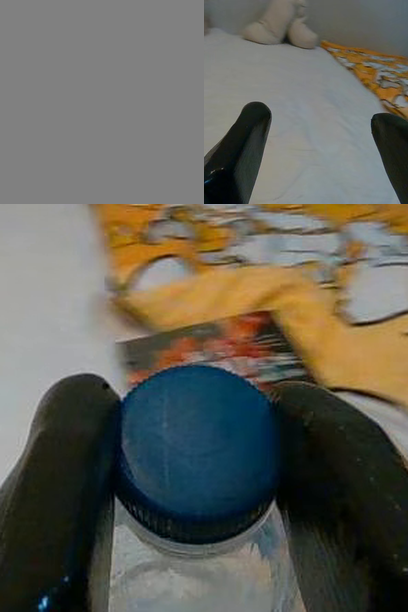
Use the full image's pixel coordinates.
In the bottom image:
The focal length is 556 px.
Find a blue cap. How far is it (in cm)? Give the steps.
Pixel: (198, 448)
Edges: (199, 365), (199, 544)
Size in the image = 544 - 365 = 179 px
True size ≈ 3.0 cm
Distance = focal length · true size / size in the image = 556 · 3.0 / 179 = 9.3 cm
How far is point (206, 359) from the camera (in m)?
0.448
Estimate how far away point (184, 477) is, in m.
0.083
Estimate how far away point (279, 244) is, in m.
0.723
